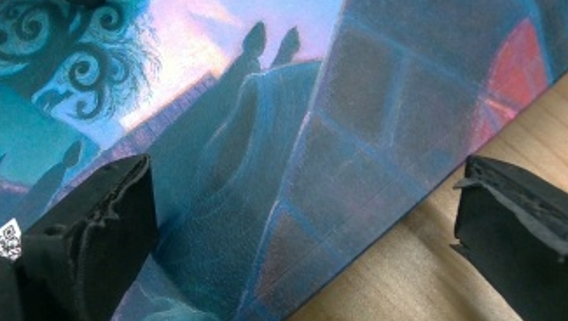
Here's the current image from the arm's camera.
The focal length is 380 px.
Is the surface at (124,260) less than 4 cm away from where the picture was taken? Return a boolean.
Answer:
False
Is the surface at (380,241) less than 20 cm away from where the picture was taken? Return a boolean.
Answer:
True
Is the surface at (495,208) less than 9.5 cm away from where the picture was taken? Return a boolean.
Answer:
True
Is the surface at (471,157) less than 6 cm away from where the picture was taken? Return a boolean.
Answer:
False
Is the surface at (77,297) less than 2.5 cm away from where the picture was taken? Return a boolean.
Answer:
False
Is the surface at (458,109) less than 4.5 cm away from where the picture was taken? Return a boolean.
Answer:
False
